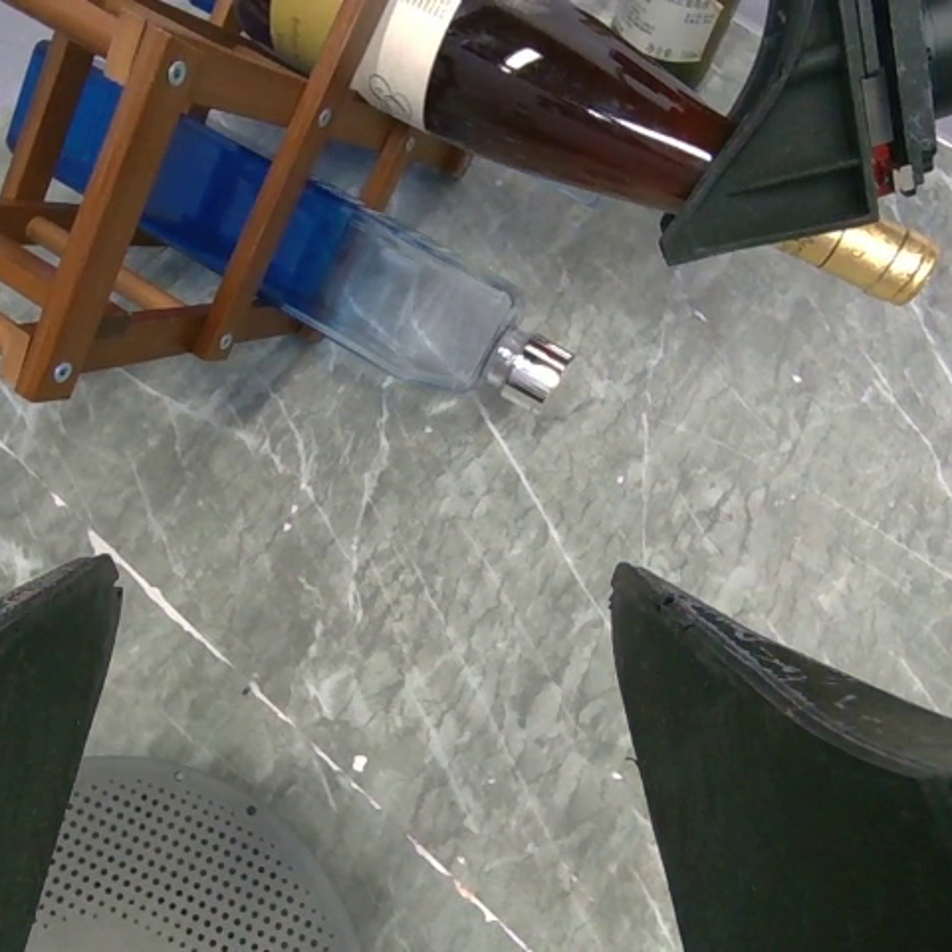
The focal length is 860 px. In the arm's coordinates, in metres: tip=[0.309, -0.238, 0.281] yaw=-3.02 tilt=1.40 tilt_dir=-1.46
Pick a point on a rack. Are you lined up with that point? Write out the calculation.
Rack: pixel (94, 199)
Spot straight below the gripper: (346, 812)
Gap right in the picture ≈ -0.086 m
Gap up in the picture ≈ 0.147 m
Picture right, in the arm's axes = (cos(yaw), sin(yaw)) = (cos(-3.02), sin(-3.02)) = (-0.993, -0.121)
Picture up, in the arm's axes = (-sin(yaw), cos(yaw)) = (0.121, -0.993)
Move = gap right × picture right + gap up × picture up = -0.086 × (-0.993, -0.121) + 0.147 × (0.121, -0.993) = (0.103, -0.136) m
Target = tip + move = (0.309, -0.238) + (0.103, -0.136) = (0.412, -0.374) m
Distance to move = √(0.103² + (-0.136)²) = 0.171 m
Lined up (within 0.02 m)? 0.171 ≥ 0.02, so no
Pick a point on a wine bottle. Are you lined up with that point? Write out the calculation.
Wine bottle: pixel (552, 102)
Spot straight below the gripper: (346, 812)
Gap right in the picture ≈ 0.073 m
Gap up in the picture ≈ 0.253 m
Picture right, in the arm's axes = (cos(yaw), sin(yaw)) = (cos(-3.02), sin(-3.02)) = (-0.993, -0.121)
Picture up, in the arm's axes = (-sin(yaw), cos(yaw)) = (0.121, -0.993)
Move = gap right × picture right + gap up × picture up = 0.073 × (-0.993, -0.121) + 0.253 × (0.121, -0.993) = (-0.042, -0.260) m
Target = tip + move = (0.309, -0.238) + (-0.042, -0.260) = (0.267, -0.498) m
Distance to move = √((-0.042)² + (-0.260)²) = 0.263 m
Lined up (within 0.02 m)? 0.263 ≥ 0.02, so no
